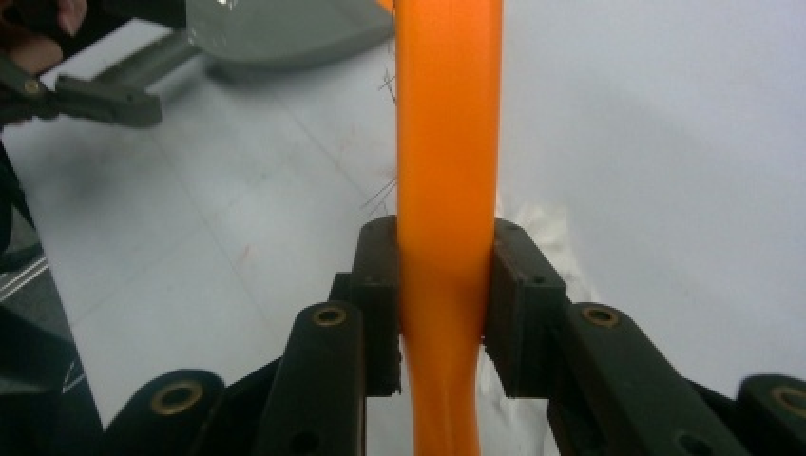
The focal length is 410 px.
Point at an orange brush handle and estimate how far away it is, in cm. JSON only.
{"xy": [449, 29], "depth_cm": 7.9}
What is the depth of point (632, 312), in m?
0.204
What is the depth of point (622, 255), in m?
0.216
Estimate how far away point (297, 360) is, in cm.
6.0
